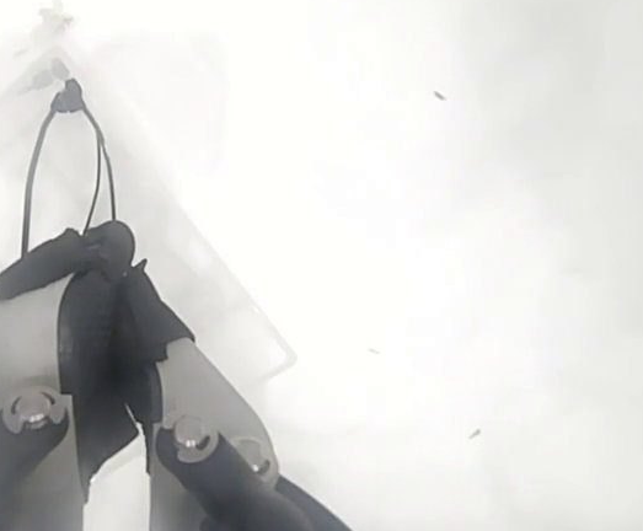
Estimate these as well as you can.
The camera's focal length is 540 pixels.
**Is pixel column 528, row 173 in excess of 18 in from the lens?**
no

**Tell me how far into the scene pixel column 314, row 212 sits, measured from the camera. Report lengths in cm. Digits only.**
17.6

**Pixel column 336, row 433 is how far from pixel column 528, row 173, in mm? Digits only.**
98

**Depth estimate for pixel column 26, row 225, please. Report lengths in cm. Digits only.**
15.1

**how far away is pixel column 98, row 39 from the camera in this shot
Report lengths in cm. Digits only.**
14.4

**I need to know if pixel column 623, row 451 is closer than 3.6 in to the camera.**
no

